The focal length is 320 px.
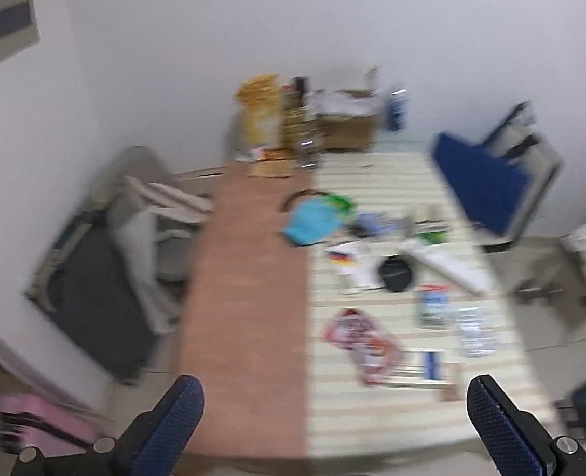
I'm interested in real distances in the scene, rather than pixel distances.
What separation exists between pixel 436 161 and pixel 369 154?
0.470m

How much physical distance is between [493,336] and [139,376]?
1493 millimetres

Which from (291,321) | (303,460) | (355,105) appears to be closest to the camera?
(303,460)

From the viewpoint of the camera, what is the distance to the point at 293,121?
1.086 meters

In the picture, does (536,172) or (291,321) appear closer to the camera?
(291,321)

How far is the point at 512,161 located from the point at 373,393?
1173 mm

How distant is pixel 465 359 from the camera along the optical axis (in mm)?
510

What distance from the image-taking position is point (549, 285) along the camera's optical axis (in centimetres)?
137.0

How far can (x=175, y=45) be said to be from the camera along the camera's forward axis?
109.6 centimetres

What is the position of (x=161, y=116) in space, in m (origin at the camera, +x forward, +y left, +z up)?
(1.327, 0.617, 0.577)

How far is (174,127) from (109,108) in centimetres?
36.9

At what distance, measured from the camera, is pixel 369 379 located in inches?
20.17

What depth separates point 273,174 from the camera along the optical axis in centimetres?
103.4

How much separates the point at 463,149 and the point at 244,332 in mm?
1171

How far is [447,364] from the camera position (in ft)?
1.672

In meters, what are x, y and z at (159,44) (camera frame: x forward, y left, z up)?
(1.084, 0.579, 0.825)

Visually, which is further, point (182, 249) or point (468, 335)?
point (182, 249)

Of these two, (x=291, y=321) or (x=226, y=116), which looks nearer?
(x=291, y=321)

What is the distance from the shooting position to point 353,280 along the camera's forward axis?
2.241 feet

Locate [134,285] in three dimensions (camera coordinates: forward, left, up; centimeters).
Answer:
(132.8, 73.3, -18.9)

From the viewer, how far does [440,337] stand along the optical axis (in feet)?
1.819

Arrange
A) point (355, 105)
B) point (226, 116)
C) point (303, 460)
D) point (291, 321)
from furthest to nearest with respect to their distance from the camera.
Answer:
point (226, 116), point (355, 105), point (291, 321), point (303, 460)

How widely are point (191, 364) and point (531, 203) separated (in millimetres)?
1307
